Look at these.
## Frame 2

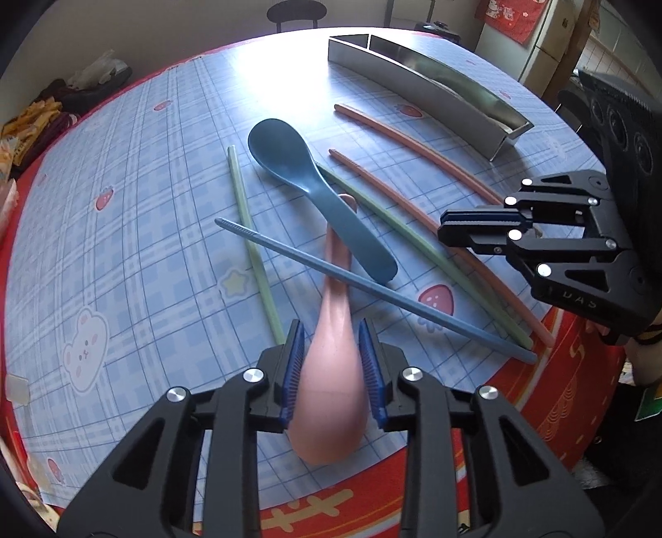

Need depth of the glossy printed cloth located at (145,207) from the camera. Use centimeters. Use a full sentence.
Looking through the camera, the glossy printed cloth located at (145,207) is about 16.0 centimeters away.

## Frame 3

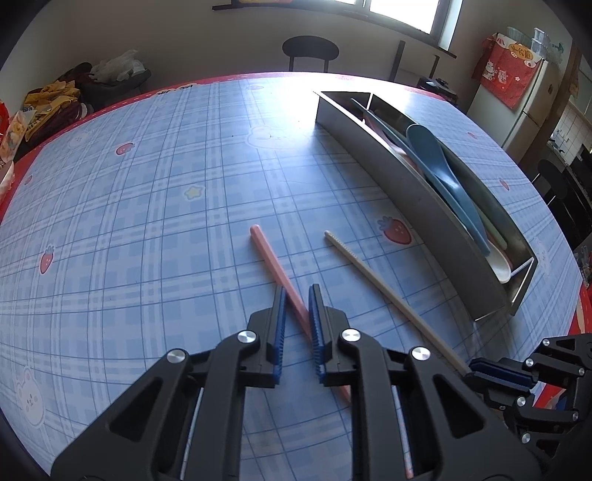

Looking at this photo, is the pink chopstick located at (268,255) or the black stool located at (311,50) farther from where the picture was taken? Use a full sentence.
Of the pink chopstick located at (268,255) and the black stool located at (311,50), the more distant from the viewpoint is the black stool.

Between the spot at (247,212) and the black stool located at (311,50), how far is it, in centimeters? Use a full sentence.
Measured point to point, the black stool located at (311,50) and the spot at (247,212) are 98.4 centimeters apart.

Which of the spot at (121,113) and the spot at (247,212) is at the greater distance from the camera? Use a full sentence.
Seen from the camera, of the spot at (121,113) and the spot at (247,212) the further one is the spot at (121,113).

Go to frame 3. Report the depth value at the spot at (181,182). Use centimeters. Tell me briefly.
The spot at (181,182) sits 17.7 centimeters from the camera.

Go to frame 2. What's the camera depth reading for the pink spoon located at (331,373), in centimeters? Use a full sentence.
From where the picture was taken, the pink spoon located at (331,373) is about 9.5 centimeters away.

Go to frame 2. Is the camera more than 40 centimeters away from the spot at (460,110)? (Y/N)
N

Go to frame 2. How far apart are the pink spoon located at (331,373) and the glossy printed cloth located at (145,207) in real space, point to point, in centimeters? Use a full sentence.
distance from the pink spoon located at (331,373) to the glossy printed cloth located at (145,207) is roughly 18.5 centimeters

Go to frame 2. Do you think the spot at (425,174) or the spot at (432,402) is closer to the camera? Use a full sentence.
From the camera's viewpoint, the closer of the spot at (425,174) and the spot at (432,402) is the spot at (432,402).

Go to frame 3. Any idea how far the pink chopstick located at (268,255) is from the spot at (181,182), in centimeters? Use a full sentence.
A straight line from the pink chopstick located at (268,255) to the spot at (181,182) would be 10.7 centimeters long.

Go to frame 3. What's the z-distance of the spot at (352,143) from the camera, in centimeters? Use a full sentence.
The distance from the camera to the spot at (352,143) is 20.7 centimeters.

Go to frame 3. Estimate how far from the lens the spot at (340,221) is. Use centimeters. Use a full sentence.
In camera coordinates, the spot at (340,221) has a depth of 16.8 centimeters.

